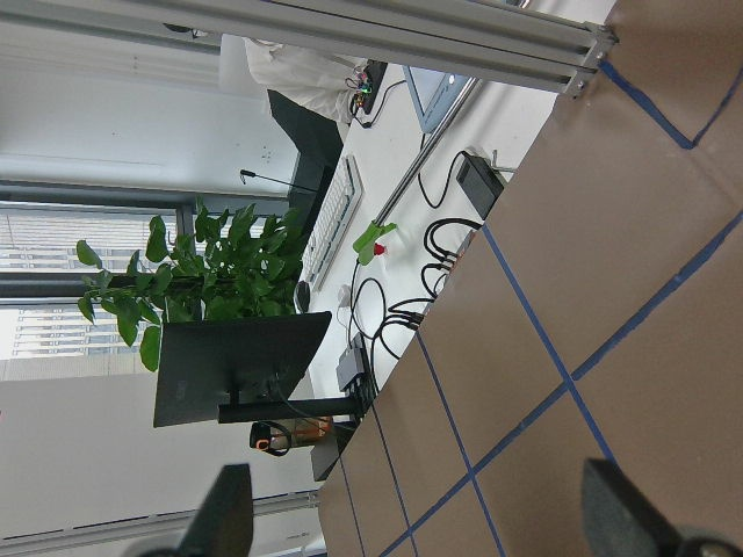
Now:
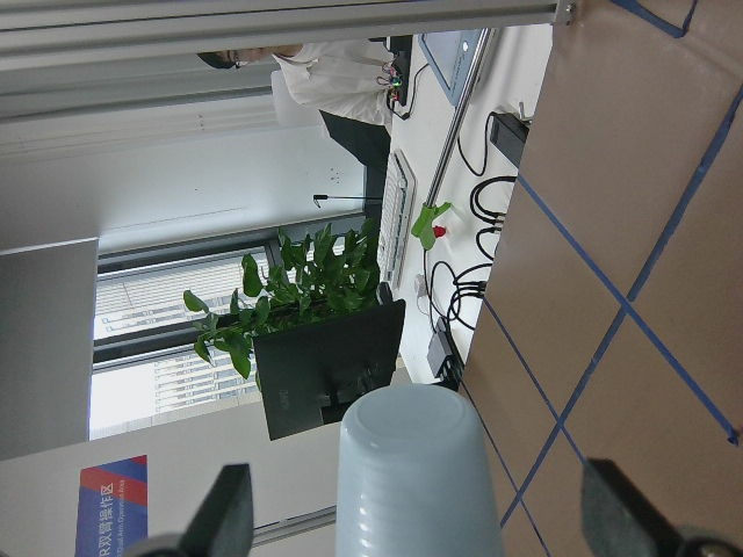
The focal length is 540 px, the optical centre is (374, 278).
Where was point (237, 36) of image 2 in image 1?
[251, 23]
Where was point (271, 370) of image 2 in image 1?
[174, 359]
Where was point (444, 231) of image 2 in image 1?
[382, 250]
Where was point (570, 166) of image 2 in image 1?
[542, 234]
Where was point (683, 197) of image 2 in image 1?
[653, 299]
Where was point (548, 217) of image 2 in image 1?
[506, 275]
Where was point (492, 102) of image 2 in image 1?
[465, 141]
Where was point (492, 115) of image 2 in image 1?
[463, 154]
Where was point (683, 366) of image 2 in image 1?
[614, 455]
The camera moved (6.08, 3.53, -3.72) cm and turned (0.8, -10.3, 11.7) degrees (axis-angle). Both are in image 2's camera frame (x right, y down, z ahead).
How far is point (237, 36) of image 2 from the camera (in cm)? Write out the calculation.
Match in image 1: (251, 23)
Lens distortion: small
Corrected for the turn = (251, 23) rotated by (-0.8, 10.3, -11.7) degrees = (304, 59)
Shift in x = 304 - 237 = 67 px
Pixels from centre = 304 - 374 = -70 px
Depth = (focal length * move right - pixels from centre * move ahead) / shift = (540 * 6.08 - (-70) * (-3.72)) / 67 = (3283.2 - 260.4) / 67 = 3022.8 / 67 = 45.1 cm
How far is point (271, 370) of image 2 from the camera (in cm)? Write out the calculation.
Match in image 1: (174, 359)
Lens distortion: small
Corrected for the turn = (174, 359) rotated by (-0.8, 10.3, -11.7) degrees = (298, 391)
Shift in x = 298 - 271 = 27 px
Pixels from centre = 298 - 374 = -76 px
Depth = (focal length * move right - pixels from centre * move ahead) / shift = (540 * 6.08 - (-76) * (-3.72)) / 27 = (3283.2 - 282.72) / 27 = 3000.48 / 27 = 111.1 cm
